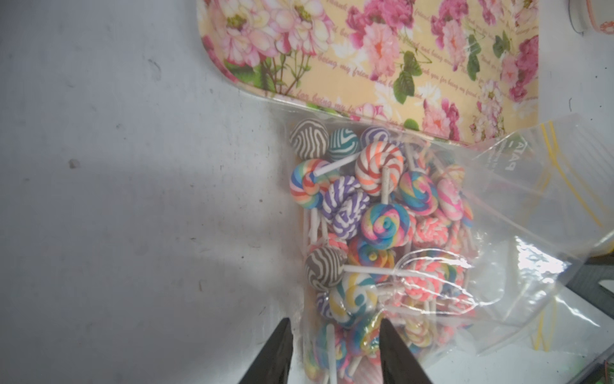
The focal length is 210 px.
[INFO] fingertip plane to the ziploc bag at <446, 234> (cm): 4.6
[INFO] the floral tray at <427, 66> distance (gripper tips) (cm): 18.7
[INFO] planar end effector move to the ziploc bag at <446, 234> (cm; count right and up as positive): [7.9, 1.1]
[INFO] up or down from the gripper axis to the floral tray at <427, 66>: up
